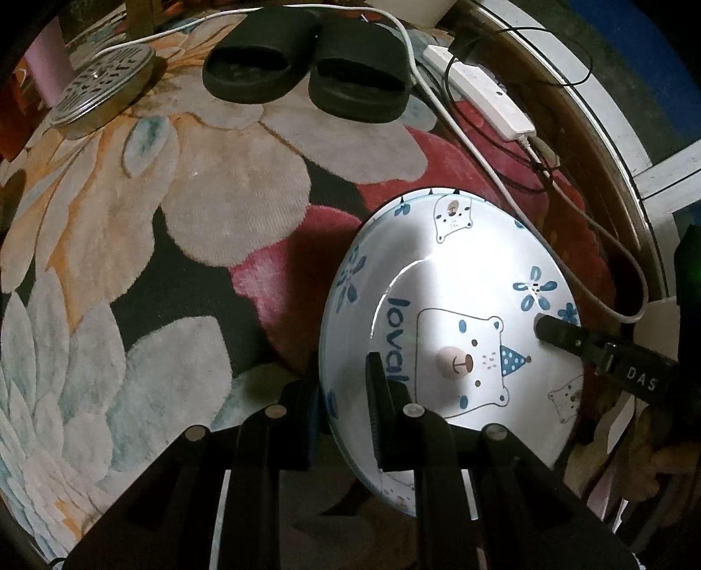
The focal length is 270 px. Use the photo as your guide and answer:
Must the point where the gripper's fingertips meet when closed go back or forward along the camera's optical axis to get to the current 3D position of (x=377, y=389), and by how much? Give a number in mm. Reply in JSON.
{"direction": "back", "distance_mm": 40}

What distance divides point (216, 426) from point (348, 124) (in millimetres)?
245

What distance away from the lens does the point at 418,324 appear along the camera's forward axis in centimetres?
14.4

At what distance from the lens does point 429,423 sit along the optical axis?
0.229ft

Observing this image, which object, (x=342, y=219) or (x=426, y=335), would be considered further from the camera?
(x=342, y=219)

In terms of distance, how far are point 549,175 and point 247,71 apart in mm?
382

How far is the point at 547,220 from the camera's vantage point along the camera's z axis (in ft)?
0.835

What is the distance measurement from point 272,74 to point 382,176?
0.137m

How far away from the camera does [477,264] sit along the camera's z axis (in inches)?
6.44

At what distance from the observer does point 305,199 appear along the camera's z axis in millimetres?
175

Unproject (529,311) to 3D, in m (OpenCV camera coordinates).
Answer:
(0.128, 0.014, 0.162)

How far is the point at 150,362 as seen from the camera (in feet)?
0.416

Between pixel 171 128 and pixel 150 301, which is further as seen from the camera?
pixel 171 128

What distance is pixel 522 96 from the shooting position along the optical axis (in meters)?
0.328

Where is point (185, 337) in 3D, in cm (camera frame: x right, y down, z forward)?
(-9.7, 2.7, 13.7)

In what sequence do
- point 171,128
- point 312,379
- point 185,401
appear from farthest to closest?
1. point 171,128
2. point 185,401
3. point 312,379

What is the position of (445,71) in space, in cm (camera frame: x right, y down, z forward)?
(12.2, -28.1, 24.1)

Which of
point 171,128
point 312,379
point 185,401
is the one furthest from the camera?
point 171,128

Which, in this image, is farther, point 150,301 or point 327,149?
point 327,149

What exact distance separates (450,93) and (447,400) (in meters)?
0.329

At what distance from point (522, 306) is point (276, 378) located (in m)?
0.171

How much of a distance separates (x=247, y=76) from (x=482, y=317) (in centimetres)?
28.3

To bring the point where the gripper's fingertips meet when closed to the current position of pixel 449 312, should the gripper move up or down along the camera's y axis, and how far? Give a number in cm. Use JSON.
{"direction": "up", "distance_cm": 2.3}

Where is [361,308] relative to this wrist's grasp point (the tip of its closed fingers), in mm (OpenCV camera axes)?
(6, -27, 0)

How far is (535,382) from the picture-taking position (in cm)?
14.8

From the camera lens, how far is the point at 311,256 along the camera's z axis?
16.8 cm

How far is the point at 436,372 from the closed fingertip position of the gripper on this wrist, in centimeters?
5.0
